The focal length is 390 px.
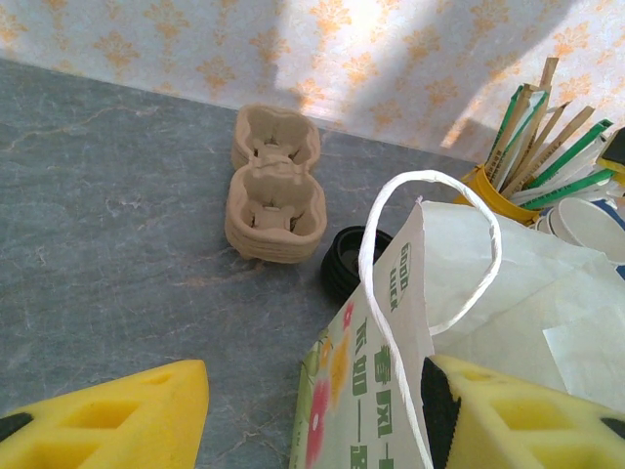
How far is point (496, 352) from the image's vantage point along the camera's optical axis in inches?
9.79

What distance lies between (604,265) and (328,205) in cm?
36.3

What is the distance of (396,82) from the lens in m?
0.611

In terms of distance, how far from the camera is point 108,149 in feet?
1.602

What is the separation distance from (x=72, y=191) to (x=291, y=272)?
0.886ft

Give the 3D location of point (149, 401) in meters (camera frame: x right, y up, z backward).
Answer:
(-0.029, -0.030, -0.070)

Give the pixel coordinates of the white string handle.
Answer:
(496, 239)

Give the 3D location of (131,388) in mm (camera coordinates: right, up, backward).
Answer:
(-35, -30, -75)

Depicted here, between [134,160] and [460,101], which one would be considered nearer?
[134,160]

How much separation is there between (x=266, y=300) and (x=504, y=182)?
365 mm

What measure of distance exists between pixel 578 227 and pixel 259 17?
47.3 centimetres

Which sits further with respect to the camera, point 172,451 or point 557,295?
point 557,295

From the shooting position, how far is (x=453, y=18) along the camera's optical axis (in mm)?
535

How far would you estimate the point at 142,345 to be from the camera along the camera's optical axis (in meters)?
0.366

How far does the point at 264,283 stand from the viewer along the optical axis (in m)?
0.441

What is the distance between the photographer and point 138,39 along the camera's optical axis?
539 mm

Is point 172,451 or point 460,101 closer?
point 172,451

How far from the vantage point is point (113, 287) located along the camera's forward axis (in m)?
0.390
